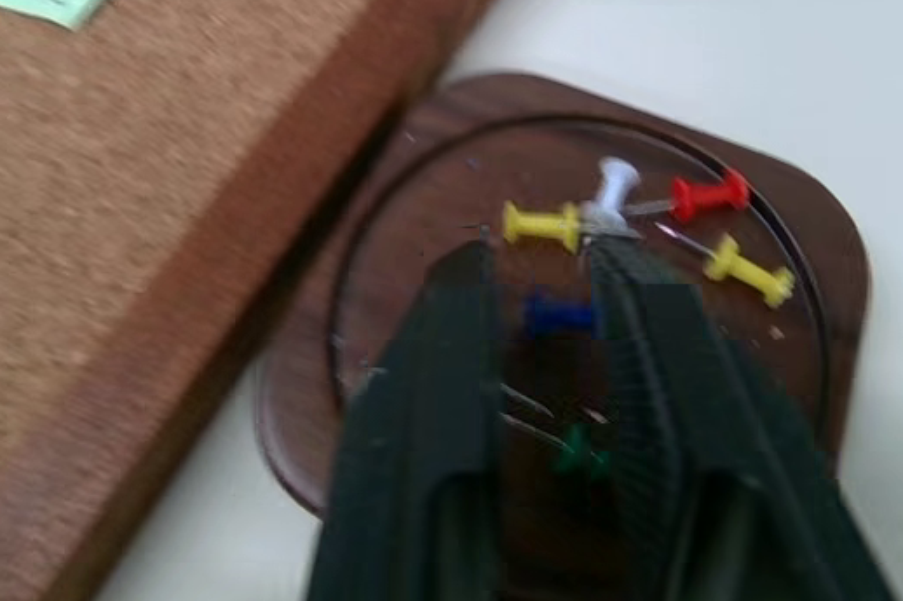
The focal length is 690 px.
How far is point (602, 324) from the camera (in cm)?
8.2
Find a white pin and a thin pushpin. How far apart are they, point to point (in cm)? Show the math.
White pin: at (621, 175), depth ≈ 12.7 cm
Thin pushpin: at (726, 262), depth ≈ 11.6 cm
Gap across the image ≈ 2.2 cm
Depth gap = 12.7 - 11.6 = 1.1 cm
Distance = √(gap across the image² + depth gap²) = √(2.2² + 1.1²) = 2.5 cm
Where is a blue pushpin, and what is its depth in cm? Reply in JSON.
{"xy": [546, 314], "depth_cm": 11.5}
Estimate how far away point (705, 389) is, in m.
0.066
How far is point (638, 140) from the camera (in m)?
0.131
